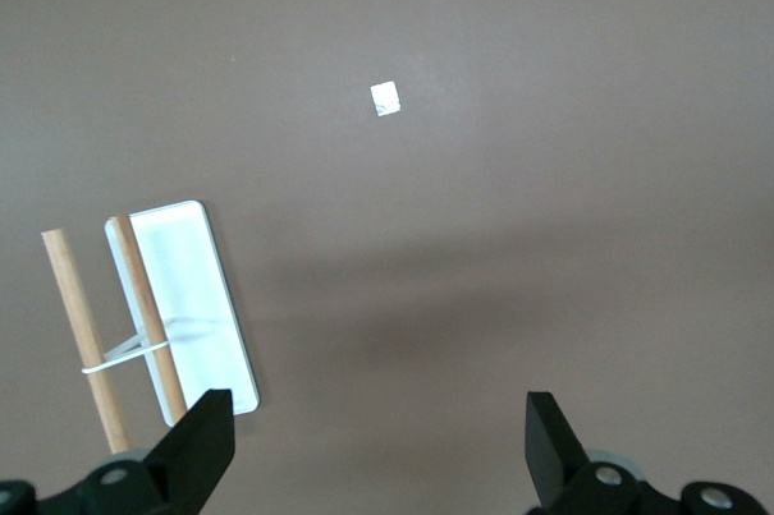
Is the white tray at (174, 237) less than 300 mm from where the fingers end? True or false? false
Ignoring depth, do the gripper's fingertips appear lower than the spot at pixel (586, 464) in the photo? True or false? false
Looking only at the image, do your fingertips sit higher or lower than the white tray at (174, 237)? lower
